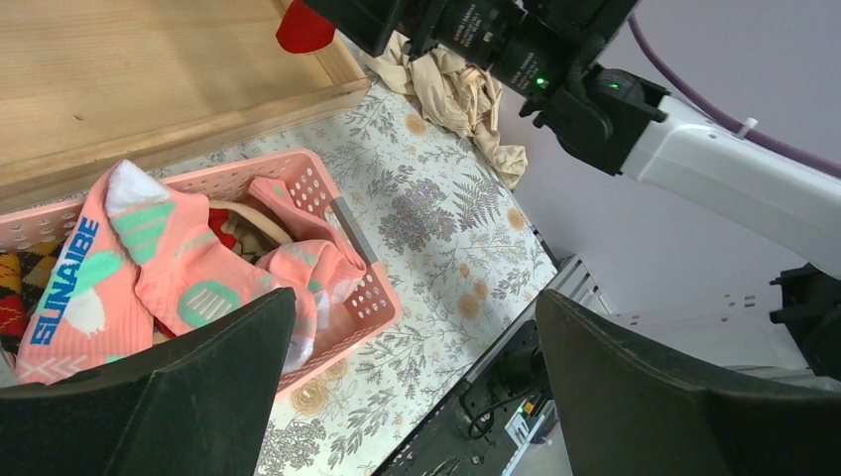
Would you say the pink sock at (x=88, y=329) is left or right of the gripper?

Left

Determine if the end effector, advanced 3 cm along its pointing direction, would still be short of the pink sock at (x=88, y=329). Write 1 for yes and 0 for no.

1

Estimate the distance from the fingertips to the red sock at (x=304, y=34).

34.0 cm

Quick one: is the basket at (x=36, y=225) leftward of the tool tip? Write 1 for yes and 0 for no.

1

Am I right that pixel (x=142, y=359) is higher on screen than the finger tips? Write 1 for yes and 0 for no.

0

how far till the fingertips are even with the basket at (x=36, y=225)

12.7 cm

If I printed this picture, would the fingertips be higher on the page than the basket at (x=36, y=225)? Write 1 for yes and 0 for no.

0

